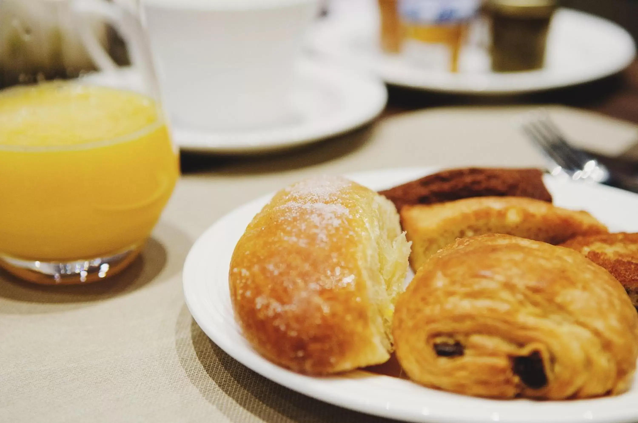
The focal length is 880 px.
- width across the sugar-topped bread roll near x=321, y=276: 64 millimetres
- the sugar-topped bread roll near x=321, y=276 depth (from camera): 332 millimetres
